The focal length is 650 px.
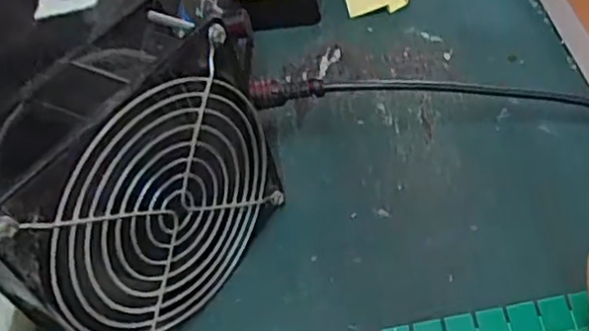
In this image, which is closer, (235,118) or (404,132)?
(235,118)

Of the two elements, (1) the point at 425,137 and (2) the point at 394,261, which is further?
(1) the point at 425,137

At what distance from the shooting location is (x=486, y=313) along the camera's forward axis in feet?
0.890

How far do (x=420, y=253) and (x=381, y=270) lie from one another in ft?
0.069

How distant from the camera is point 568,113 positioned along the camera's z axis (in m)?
0.355

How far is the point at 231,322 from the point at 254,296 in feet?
0.051

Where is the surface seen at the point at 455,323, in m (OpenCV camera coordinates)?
(0.069, 0.069, 0.273)

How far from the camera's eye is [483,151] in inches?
13.86

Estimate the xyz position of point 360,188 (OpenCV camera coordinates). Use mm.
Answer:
(36, 12, 350)

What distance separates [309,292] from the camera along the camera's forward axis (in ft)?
1.031

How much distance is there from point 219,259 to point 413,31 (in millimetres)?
211

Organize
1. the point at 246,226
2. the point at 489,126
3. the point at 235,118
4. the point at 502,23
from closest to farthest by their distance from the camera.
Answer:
1. the point at 235,118
2. the point at 246,226
3. the point at 489,126
4. the point at 502,23

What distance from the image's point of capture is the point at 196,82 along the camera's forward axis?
10.61 inches

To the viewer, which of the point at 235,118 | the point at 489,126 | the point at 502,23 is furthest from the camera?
the point at 502,23

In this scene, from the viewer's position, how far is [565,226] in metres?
0.310

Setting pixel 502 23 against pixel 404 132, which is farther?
pixel 502 23

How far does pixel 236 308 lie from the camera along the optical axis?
0.317m

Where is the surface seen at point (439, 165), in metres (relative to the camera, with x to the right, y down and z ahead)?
(0.080, 0.000, 0.351)

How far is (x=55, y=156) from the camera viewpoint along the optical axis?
23.3 cm

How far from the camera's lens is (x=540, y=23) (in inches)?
16.28

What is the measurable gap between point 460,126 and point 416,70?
0.059 metres

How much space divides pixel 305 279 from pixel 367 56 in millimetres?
168
